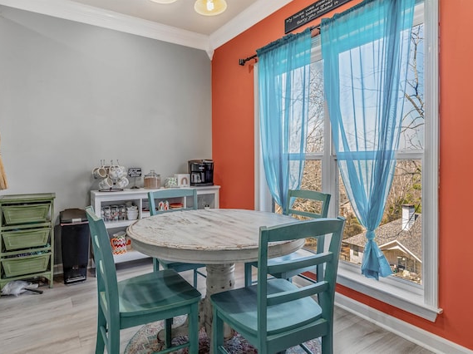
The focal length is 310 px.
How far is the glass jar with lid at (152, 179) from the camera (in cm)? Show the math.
Endpoints: (152, 169), (152, 189)
Actual span ≈ 23.1 cm
Apparent span = 189 − 169 = 20 px
Distance = focal length × actual span ÷ apparent span = 310 × 23.1 ÷ 20 = 358.1 cm
